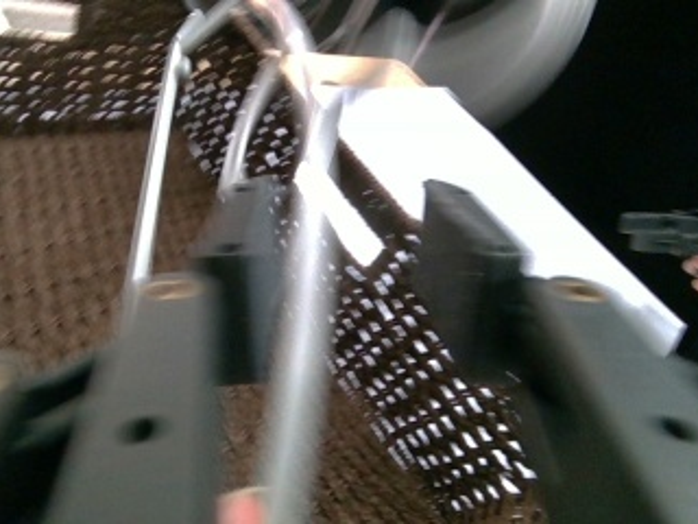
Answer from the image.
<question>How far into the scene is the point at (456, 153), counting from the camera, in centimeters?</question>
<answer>~66.5 cm</answer>
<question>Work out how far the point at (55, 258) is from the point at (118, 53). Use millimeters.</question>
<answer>~156 mm</answer>
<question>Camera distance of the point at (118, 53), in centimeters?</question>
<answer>~32.1 cm</answer>
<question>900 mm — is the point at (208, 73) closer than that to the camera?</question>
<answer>yes</answer>
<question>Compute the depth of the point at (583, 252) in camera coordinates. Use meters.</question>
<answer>~0.673 m</answer>
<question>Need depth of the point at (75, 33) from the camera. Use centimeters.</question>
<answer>~29.3 cm</answer>
